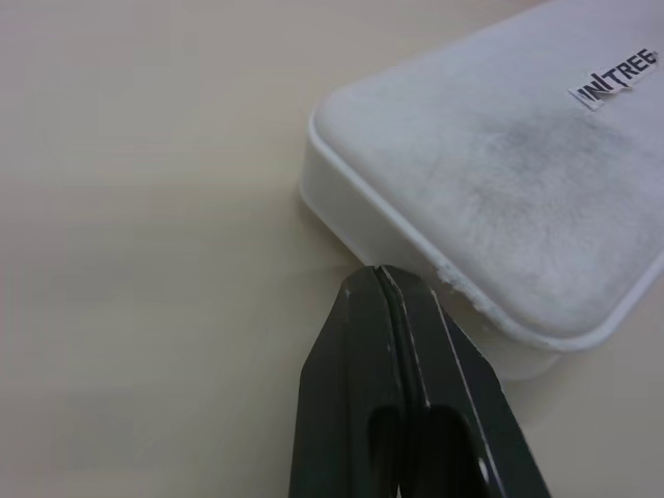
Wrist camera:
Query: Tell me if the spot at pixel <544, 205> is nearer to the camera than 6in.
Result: yes
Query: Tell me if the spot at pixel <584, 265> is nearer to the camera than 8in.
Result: yes
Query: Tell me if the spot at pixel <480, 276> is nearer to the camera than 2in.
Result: no
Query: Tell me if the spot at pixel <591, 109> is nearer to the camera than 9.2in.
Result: yes
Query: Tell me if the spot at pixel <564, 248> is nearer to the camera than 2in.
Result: no
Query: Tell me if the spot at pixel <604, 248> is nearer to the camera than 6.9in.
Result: yes
